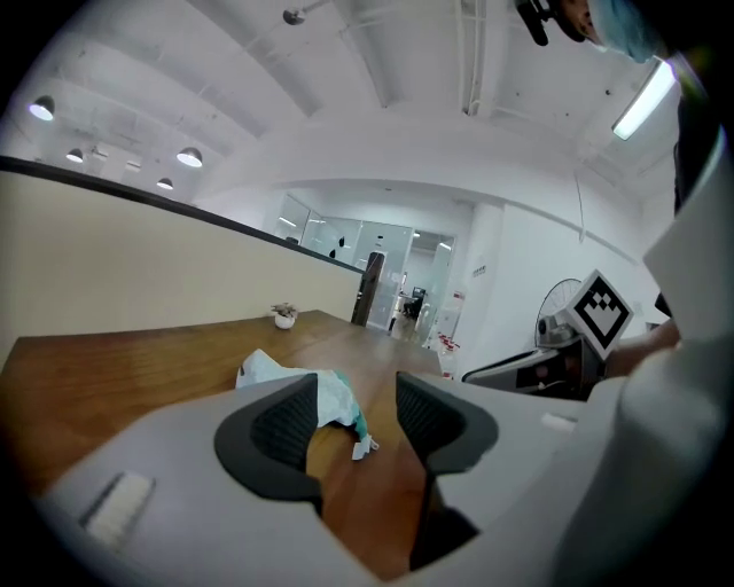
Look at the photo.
the pouch near (333, 396) depth value: 0.23 m.
the spot at (319, 182) depth value: 2.27 m.
the spot at (255, 186) depth value: 2.72 m.
the spot at (360, 216) depth value: 3.87 m.
the spot at (250, 327) depth value: 0.44 m.
the spot at (249, 196) depth value: 2.85 m.
the spot at (491, 221) depth value: 1.88 m.
the pouch near (333, 396) → the spot at (319, 182) length: 2.74 m.
